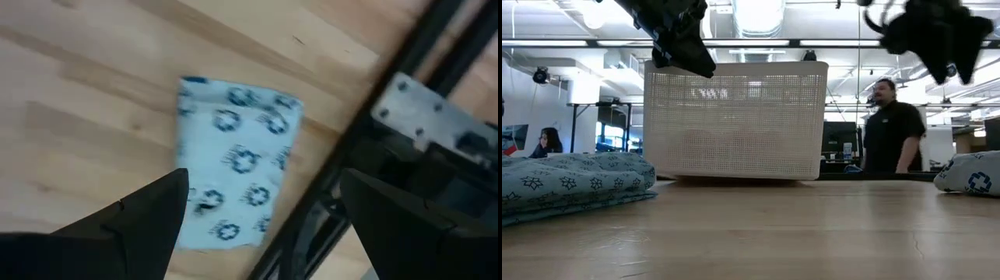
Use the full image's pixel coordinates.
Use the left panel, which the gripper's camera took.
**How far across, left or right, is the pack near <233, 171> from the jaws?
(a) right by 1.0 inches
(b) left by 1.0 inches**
(b)

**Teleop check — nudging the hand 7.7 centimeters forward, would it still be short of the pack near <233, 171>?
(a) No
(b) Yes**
(b)

